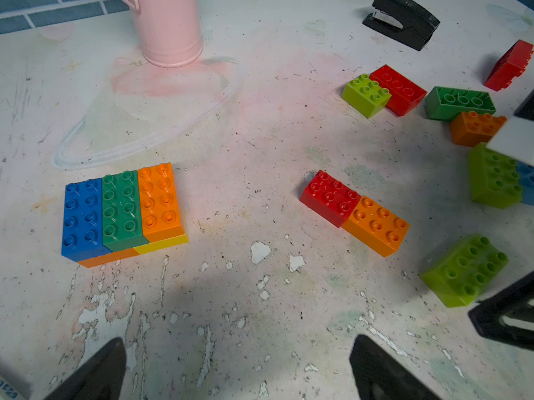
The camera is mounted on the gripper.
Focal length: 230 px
Query: Starting from the current fingertip position, how should the arm move in the gripper frame to reach the green brick, in millimetres?
Result: 266 millimeters to the right, 67 millimeters up, 242 millimeters forward
Query: how far sideways is the built block from the tool tip
I need it in millimetres.
Result: 99 millimeters to the left
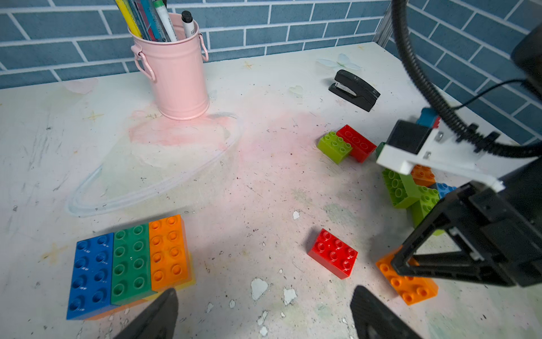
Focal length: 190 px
Query: how far sideways is the partial rectangle seen at <129, 257> from the tool tip
I need it in millimetres.
Result: 131 millimeters to the left
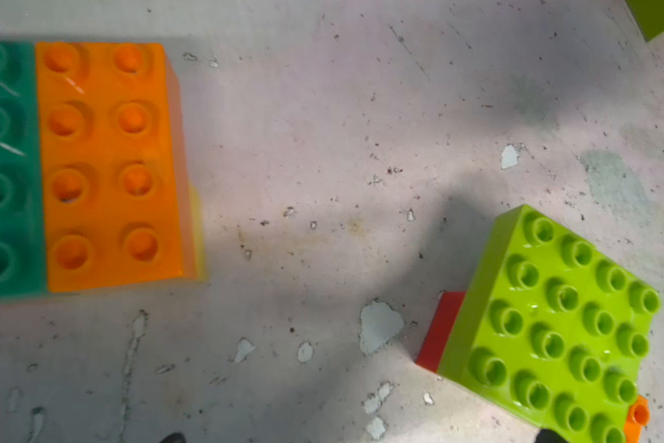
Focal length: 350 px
Query: how far sideways is the green-orange block seen at <28, 167> from the tool tip
I need it in millimetres.
Result: 85 millimeters to the left
